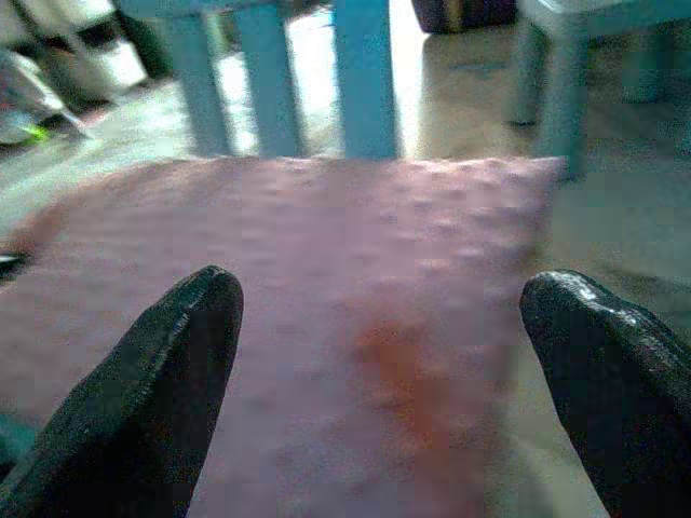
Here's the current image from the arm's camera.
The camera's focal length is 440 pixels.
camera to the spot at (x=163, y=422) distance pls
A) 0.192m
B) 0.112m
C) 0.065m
C
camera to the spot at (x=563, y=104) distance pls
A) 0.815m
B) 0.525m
A
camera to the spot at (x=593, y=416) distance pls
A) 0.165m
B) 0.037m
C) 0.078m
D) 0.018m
C
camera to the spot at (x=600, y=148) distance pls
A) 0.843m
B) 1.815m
A
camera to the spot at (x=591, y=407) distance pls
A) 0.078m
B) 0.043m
A
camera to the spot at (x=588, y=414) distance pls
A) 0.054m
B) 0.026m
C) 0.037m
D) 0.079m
D
